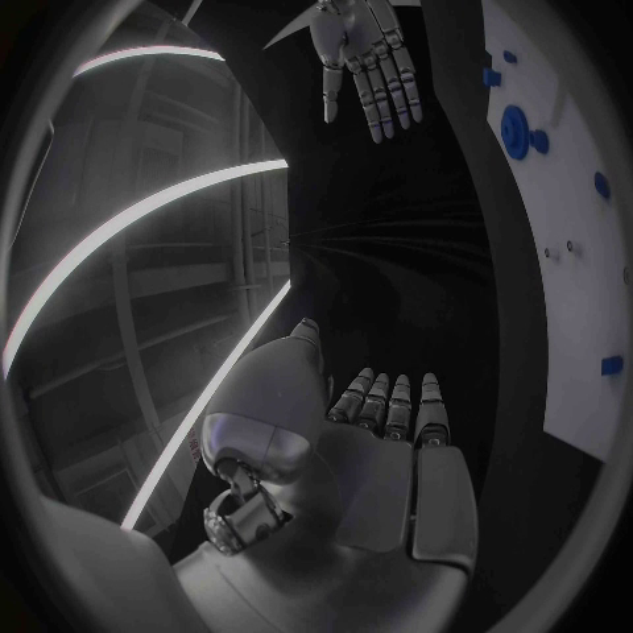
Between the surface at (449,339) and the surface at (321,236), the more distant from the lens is the surface at (321,236).
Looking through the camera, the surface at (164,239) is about 1.480 m away.
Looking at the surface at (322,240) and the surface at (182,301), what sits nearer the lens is the surface at (322,240).
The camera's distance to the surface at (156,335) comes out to 1.483 m.
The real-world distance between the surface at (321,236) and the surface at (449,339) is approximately 0.910 m.
